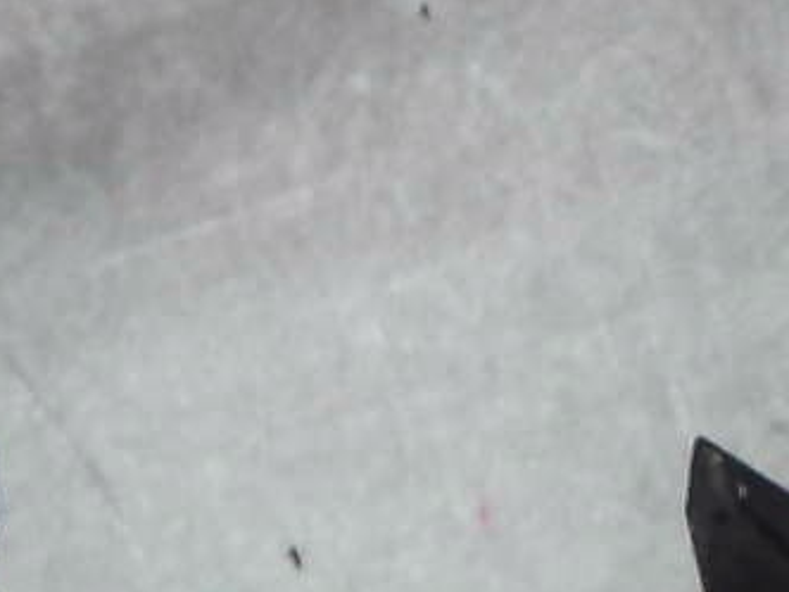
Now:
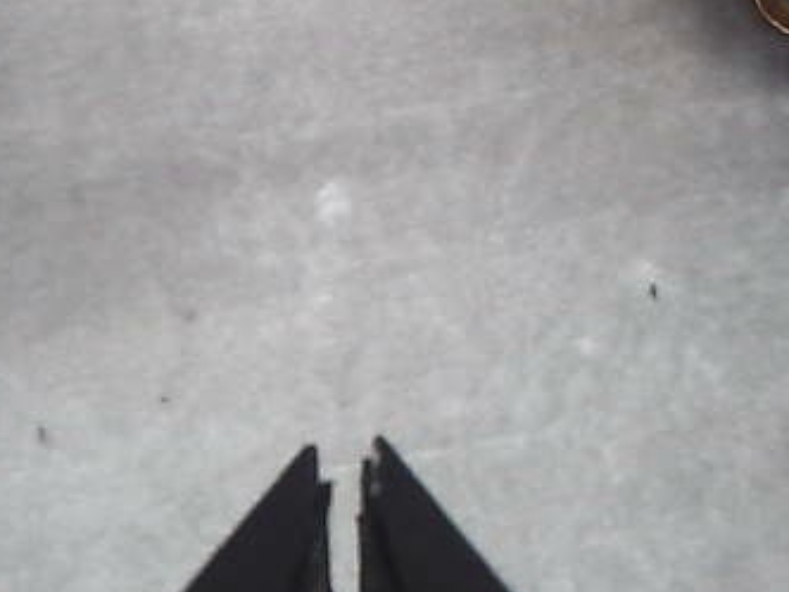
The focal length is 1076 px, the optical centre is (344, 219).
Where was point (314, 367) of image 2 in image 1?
[72, 154]
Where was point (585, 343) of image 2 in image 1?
[359, 79]
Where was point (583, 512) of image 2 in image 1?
[382, 256]
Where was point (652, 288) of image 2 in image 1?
[423, 8]
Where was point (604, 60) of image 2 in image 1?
out of view
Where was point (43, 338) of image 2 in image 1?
out of view
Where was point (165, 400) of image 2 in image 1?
out of view
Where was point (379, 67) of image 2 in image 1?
out of view
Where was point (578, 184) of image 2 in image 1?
out of view
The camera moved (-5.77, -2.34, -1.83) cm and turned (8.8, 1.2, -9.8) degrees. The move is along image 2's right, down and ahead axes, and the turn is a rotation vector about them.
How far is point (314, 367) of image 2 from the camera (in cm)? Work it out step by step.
In image 1: (72, 154)
Lens distortion: small
With the camera's turn undone = (72, 154) rotated by (-8.8, -1.2, 9.8) degrees = (49, 271)
Disparity in x = 49 - 314 = -265 px
Pixels from centre = 49 - 344 = -295 px
Depth = (focal length * move right - pixels from centre * move ahead) / disparity = (1076 * (-5.77) - (-295) * (-1.83)) / (-265) = (-6208.52 - 539.85) / (-265) = -6748.37 / (-265) = 25.5 cm
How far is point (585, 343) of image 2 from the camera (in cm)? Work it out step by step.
In image 1: (359, 79)
Lens distortion: small
With the camera's turn undone = (359, 79) rotated by (-8.8, -1.2, 9.8) degrees = (346, 247)
Disparity in x = 346 - 585 = -239 px
Pixels from centre = 346 - 344 = 2 px
Depth = (focal length * move right - pixels from centre * move ahead) / disparity = (1076 * (-5.77) - 2 * (-1.83)) / (-239) = (-6208.52 - (-3.66)) / (-239) = -6204.86 / (-239) = 26.0 cm
